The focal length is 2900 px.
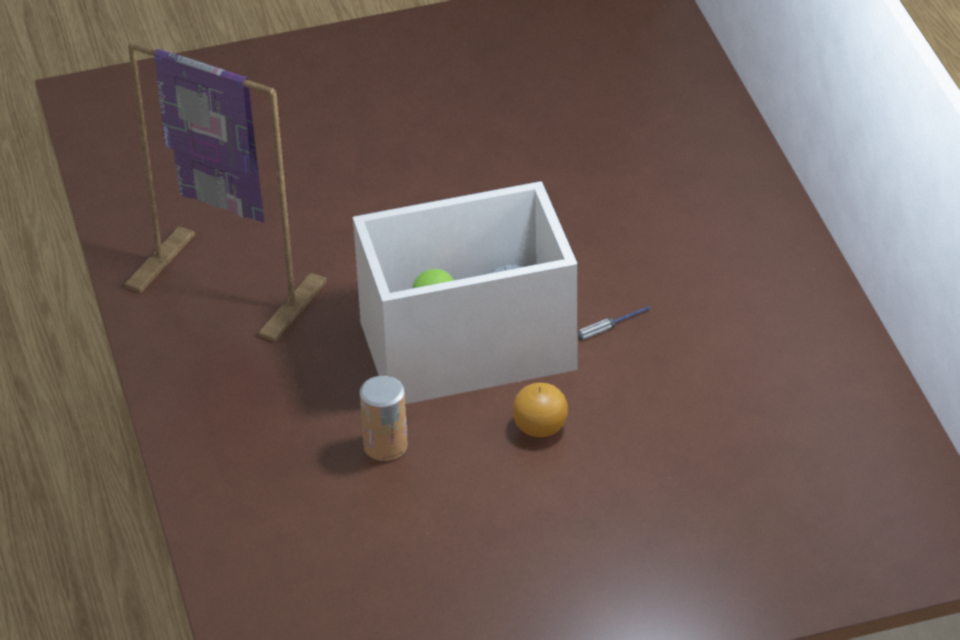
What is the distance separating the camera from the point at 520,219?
4.53m

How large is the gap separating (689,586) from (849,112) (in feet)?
2.73

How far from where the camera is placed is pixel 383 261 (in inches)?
177.62

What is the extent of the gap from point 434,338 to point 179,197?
0.67 m

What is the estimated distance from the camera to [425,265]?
453.9 cm

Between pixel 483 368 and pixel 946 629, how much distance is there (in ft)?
2.79

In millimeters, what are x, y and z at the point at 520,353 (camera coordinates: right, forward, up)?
(62, 4456, -51)

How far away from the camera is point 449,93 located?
5.03 meters

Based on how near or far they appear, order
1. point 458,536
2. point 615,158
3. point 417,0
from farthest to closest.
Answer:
point 417,0
point 615,158
point 458,536

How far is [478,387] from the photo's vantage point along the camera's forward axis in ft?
14.70

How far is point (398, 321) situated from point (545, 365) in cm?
27.2

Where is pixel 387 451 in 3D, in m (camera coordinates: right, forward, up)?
(-0.139, 4.355, -0.197)

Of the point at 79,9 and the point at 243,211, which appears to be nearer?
the point at 243,211

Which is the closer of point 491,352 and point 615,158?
point 491,352

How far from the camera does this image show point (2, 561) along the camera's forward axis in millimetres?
5364

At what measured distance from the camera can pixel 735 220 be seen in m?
4.76

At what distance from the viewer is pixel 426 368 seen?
442.6 centimetres

